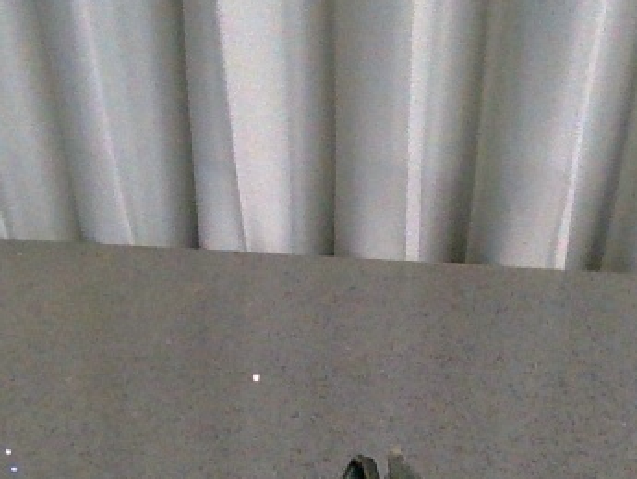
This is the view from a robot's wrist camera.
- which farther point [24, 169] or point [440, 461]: point [24, 169]
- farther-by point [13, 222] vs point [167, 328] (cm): 15.2
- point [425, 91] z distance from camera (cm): 64.1
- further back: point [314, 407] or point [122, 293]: point [122, 293]
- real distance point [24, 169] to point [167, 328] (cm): 24.5
